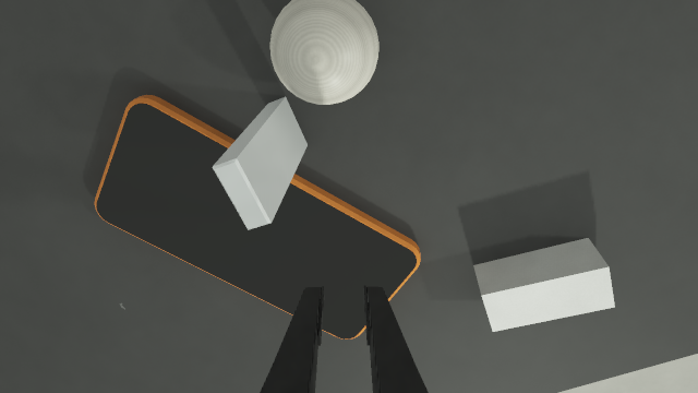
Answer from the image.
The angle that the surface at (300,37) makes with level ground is 25 degrees.
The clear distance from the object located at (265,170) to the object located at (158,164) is 0.9 cm.
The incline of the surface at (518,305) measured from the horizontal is 0 degrees.
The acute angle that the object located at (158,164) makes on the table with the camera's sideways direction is 31 degrees.
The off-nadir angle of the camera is 28 degrees.
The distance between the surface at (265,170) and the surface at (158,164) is 8.3 cm.
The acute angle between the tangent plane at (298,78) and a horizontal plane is 30 degrees.
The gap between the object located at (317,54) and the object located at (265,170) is 1.1 cm.
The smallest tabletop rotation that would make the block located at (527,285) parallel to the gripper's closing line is 21 degrees.
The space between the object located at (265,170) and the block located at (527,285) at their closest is 10.4 cm.
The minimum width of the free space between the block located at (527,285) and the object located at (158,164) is 2.8 cm.
